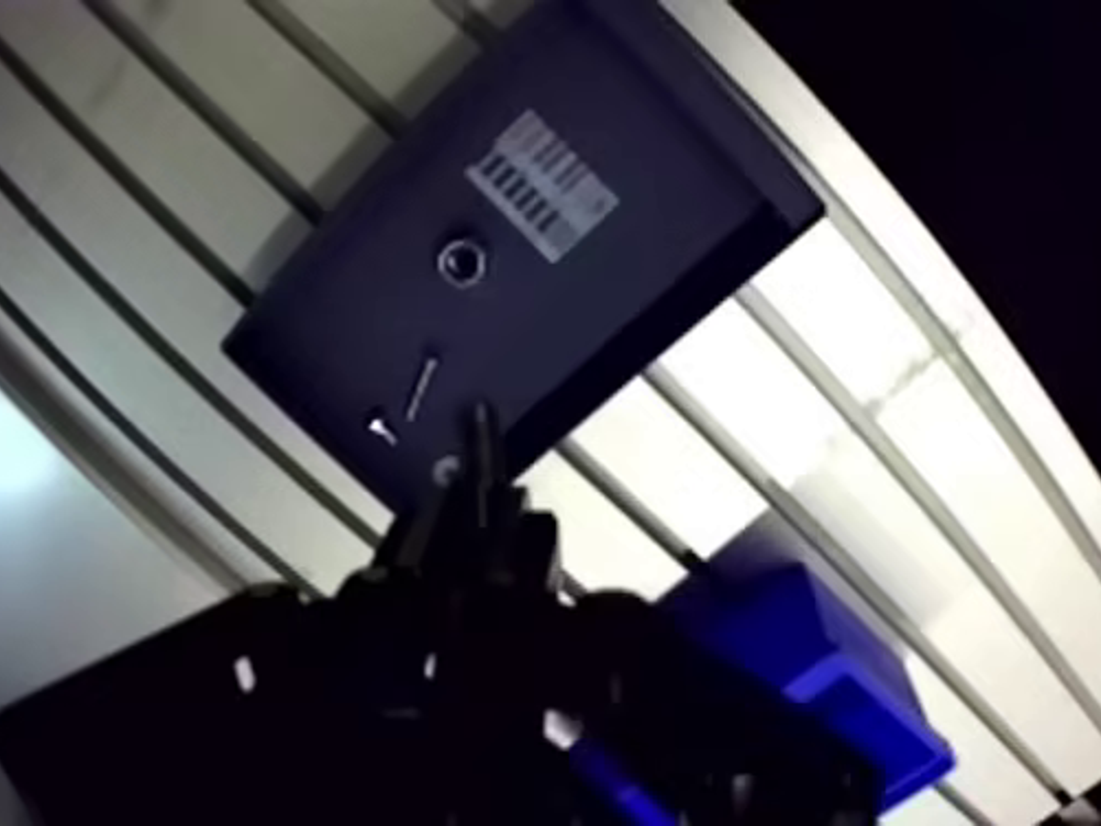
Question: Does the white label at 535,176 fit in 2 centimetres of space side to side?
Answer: No.

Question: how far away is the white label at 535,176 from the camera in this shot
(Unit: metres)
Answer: 0.307

